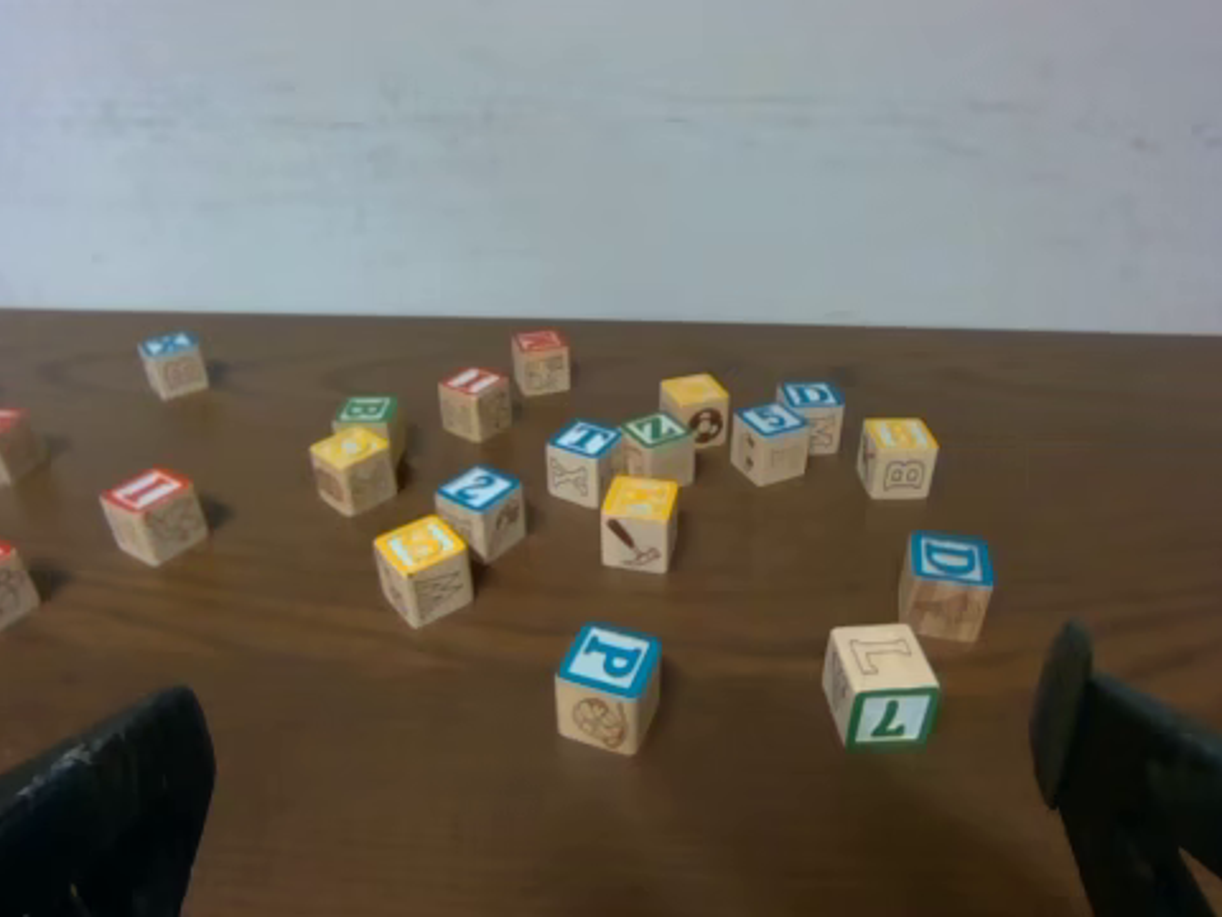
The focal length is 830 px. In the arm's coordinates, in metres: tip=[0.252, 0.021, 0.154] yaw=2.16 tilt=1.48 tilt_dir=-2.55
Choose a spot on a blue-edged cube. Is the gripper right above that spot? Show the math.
Blue-edged cube: at (945, 587)
Where the gripper would land: below the picture
Gap right in the picture ≈ 0.125 m
Gap up in the picture ≈ 0.193 m
Picture right, in the arm's axes = (cos(yaw), sin(yaw)) = (cos(2.16), sin(2.16)) = (-0.556, 0.831)
Picture up, in the arm's axes = (-sin(yaw), cos(yaw)) = (-0.831, -0.556)
Move = gap right × picture right + gap up × picture up = 0.125 × (-0.556, 0.831) + 0.193 × (-0.831, -0.556) = (-0.230, -0.003) m
Target = tip + move = (0.252, 0.021) + (-0.230, -0.003) = (0.022, 0.018) m
Length of the move = √((-0.230)² + (-0.003)²) = 0.230 m
Lined up (within 0.02 m)? 0.230 ≥ 0.02, so no
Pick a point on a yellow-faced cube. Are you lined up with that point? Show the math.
Yellow-faced cube: at (421, 551)
Where the gripper would land: below the picture
Gap right in the picture ≈ -0.085 m
Gap up in the picture ≈ 0.212 m
Picture right, in the arm's axes = (cos(yaw), sin(yaw)) = (cos(2.16), sin(2.16)) = (-0.556, 0.831)
Picture up, in the arm's axes = (-sin(yaw), cos(yaw)) = (-0.831, -0.556)
Move = gap right × picture right + gap up × picture up = -0.085 × (-0.556, 0.831) + 0.212 × (-0.831, -0.556) = (-0.129, -0.189) m
Target = tip + move = (0.252, 0.021) + (-0.129, -0.189) = (0.123, -0.168) m
Length of the move = √((-0.129)² + (-0.189)²) = 0.229 m
Lined up (within 0.02 m)? 0.229 ≥ 0.02, so no
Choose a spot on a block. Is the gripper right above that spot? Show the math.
Block: at (607, 683)
Where the gripper would land: below the picture
Gap right in the picture ≈ -0.007 m
Gap up in the picture ≈ 0.141 m
Picture right, in the arm's axes = (cos(yaw), sin(yaw)) = (cos(2.16), sin(2.16)) = (-0.556, 0.831)
Picture up, in the arm's axes = (-sin(yaw), cos(yaw)) = (-0.831, -0.556)
Move = gap right × picture right + gap up × picture up = -0.007 × (-0.556, 0.831) + 0.141 × (-0.831, -0.556) = (-0.113, -0.084) m
Target = tip + move = (0.252, 0.021) + (-0.113, -0.084) = (0.139, -0.063) m
Length of the move = √((-0.113)² + (-0.084)²) = 0.141 m
Lined up (within 0.02 m)? 0.141 ≥ 0.02, so no
